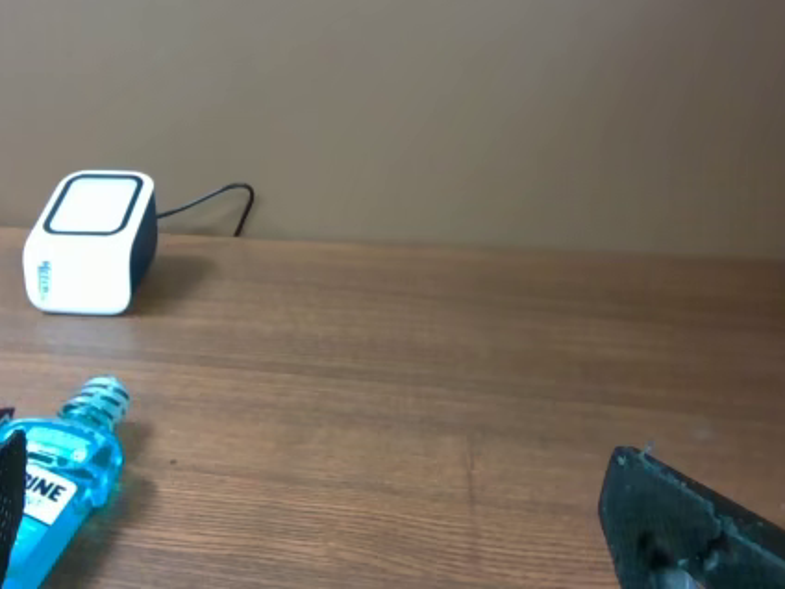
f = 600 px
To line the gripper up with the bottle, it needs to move 0.123 metres to the left.
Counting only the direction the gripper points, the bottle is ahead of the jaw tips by 0.163 metres.
